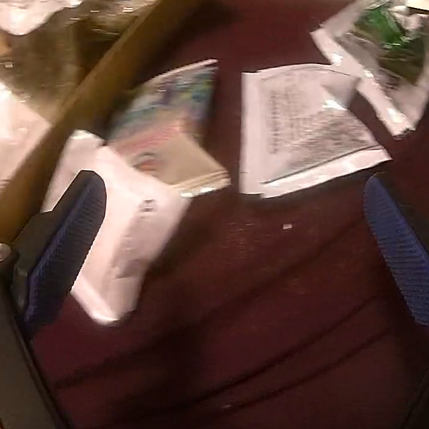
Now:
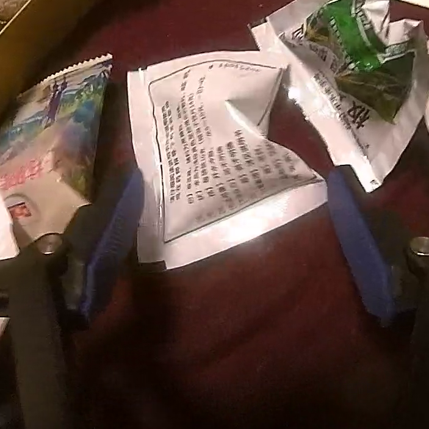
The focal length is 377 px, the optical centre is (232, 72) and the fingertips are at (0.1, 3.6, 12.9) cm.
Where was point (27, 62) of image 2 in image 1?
[135, 65]
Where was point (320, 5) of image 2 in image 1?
[360, 13]
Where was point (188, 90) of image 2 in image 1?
[289, 85]
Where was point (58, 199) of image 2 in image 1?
[185, 156]
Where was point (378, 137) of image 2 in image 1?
[408, 96]
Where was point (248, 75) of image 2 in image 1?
[330, 77]
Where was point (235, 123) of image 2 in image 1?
[322, 106]
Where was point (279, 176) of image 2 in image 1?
[351, 141]
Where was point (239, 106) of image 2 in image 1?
[325, 95]
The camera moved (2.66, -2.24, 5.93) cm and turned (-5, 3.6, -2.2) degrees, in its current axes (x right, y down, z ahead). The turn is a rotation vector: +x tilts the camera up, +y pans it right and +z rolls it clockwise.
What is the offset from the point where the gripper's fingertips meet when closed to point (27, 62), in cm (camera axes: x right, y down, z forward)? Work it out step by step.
In image 1: (135, 65)
Lens distortion: too large to triangulate
Estimated depth ≈ 16.4 cm
Right of the camera ≈ -10.0 cm
Down from the camera ≈ -0.5 cm
From the fingertips = (right, down, depth) − fingertips = (-10.0, -0.5, 16.4) − (0.1, 3.6, 12.9) = (-10.1, -4.1, 3.5) cm
Between the fingers? no
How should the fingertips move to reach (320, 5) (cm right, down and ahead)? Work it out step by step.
In image 1: (360, 13)
Lens distortion: too large to triangulate
Estimated depth ≈ 13.6 cm
Right of the camera ≈ 3.3 cm
Down from the camera ≈ -2.5 cm
From the fingertips = (right, down, depth) − fingertips = (3.3, -2.5, 13.6) − (0.1, 3.6, 12.9) = (3.2, -6.1, 0.7) cm
Between the fingers? no
